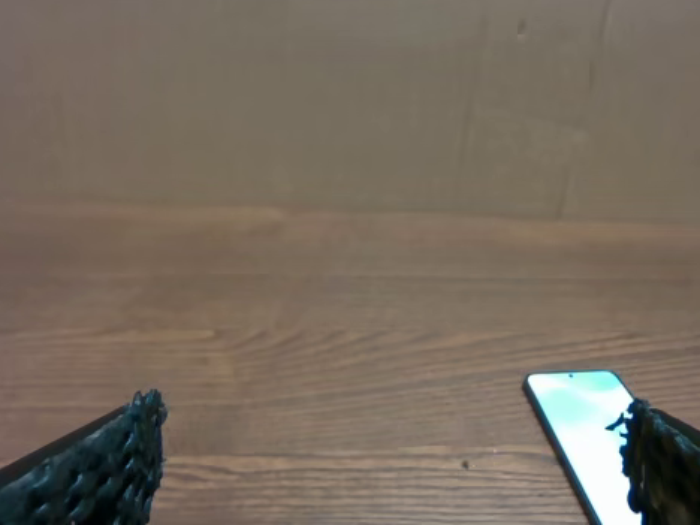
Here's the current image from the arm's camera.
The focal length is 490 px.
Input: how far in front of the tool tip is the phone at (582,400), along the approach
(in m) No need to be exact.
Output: 0.20 m
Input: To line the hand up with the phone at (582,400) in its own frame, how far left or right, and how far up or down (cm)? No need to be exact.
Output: right: 13 cm, down: 17 cm
